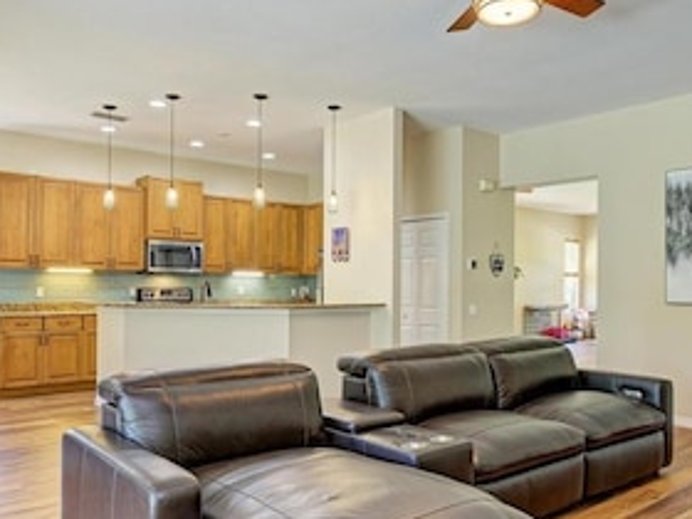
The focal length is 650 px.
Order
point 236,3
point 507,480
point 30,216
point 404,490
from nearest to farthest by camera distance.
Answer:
1. point 404,490
2. point 507,480
3. point 236,3
4. point 30,216

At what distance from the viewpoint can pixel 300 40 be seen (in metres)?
4.49

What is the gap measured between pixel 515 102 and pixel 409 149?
1655 millimetres

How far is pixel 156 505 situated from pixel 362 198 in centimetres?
497

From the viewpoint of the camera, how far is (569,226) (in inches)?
541

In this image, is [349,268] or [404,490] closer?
[404,490]

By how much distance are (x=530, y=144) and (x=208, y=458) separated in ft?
18.2

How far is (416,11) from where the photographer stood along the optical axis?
13.2 feet

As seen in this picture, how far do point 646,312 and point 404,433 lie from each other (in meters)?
3.88

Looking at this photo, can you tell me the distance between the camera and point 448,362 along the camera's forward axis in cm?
379

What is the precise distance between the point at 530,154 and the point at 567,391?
132 inches

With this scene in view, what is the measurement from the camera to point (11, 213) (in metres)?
7.13

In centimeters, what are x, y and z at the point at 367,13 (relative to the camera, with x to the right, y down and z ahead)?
(13, -151, 405)

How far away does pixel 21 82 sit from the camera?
18.1 ft

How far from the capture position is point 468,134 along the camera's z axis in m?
6.98

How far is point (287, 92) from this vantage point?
18.9ft

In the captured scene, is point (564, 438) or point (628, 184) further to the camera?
point (628, 184)

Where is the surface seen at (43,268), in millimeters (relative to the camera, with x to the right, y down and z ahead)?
(-3486, 113, 7504)

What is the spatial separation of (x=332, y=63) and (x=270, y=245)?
448cm

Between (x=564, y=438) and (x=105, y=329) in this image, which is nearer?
(x=564, y=438)

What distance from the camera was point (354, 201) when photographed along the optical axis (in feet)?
22.1

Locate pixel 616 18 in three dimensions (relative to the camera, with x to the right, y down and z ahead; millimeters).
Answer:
(1701, -1503, 4098)

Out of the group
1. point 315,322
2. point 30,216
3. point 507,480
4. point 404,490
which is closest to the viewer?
point 404,490
